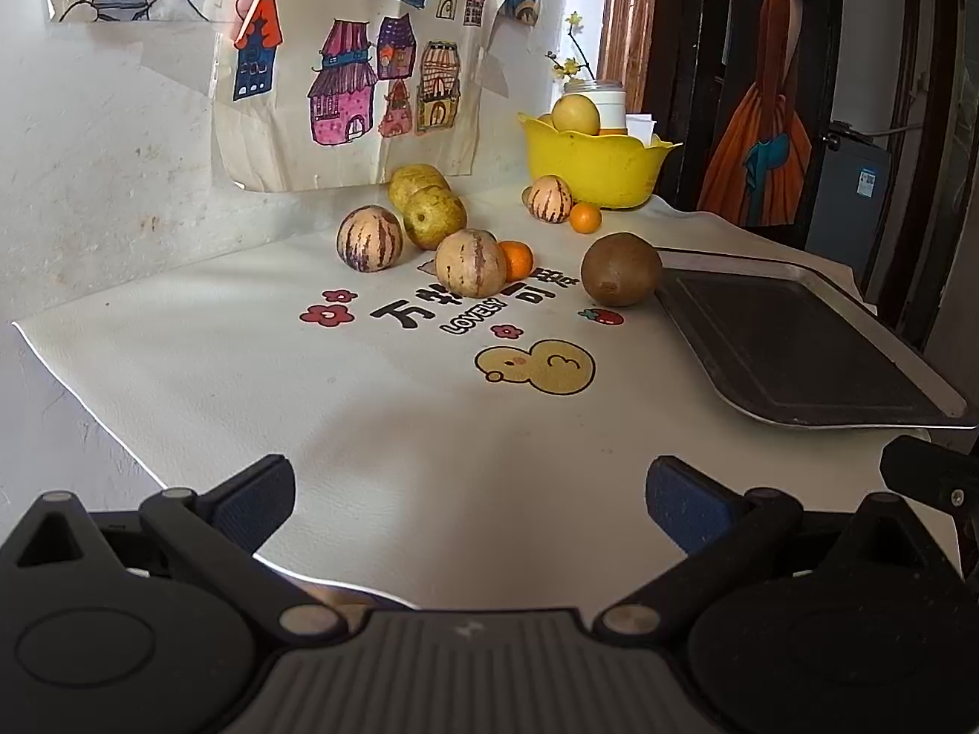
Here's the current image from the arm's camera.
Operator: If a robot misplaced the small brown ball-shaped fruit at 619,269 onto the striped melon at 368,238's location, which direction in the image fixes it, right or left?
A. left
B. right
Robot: B. right
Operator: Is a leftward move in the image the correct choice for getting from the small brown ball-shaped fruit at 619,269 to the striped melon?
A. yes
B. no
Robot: A. yes
